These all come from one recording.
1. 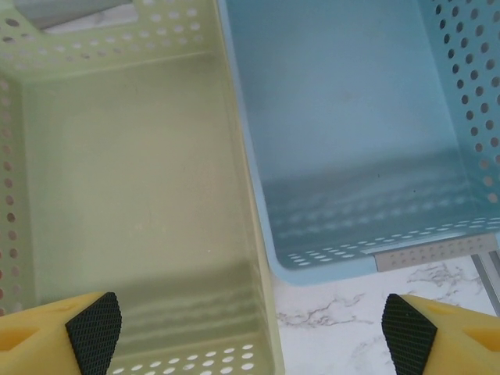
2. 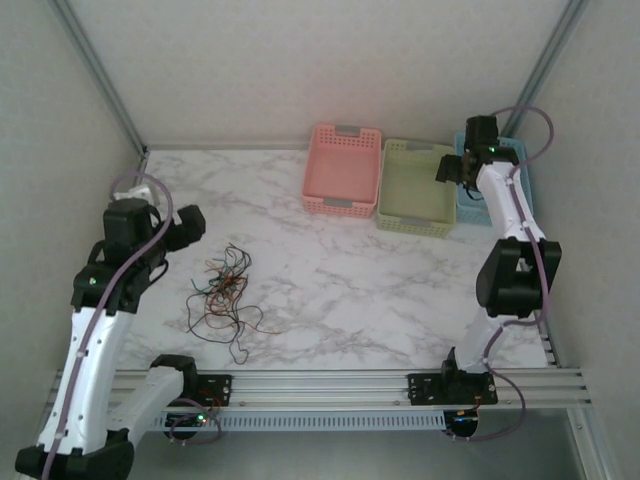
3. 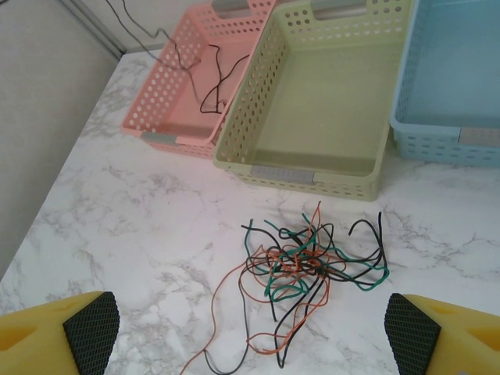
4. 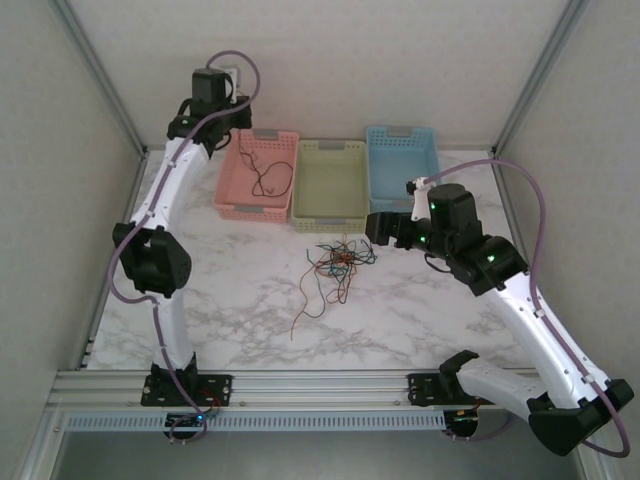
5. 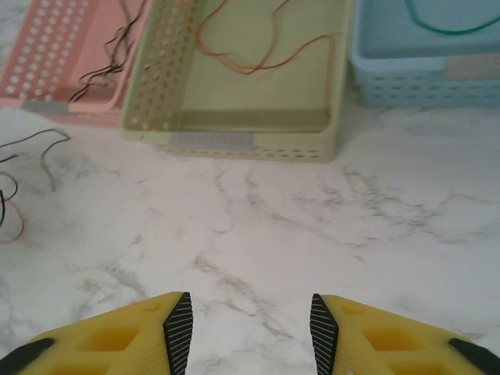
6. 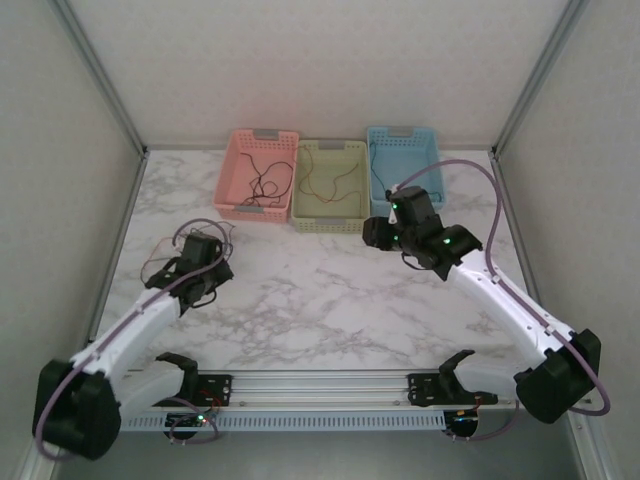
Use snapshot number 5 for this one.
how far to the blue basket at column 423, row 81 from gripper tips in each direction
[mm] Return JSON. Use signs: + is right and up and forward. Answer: {"right_mm": 135, "up_mm": 44, "forward_mm": 188}
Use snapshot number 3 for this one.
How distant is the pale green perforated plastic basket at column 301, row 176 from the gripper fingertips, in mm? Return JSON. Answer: {"estimate_mm": 261}
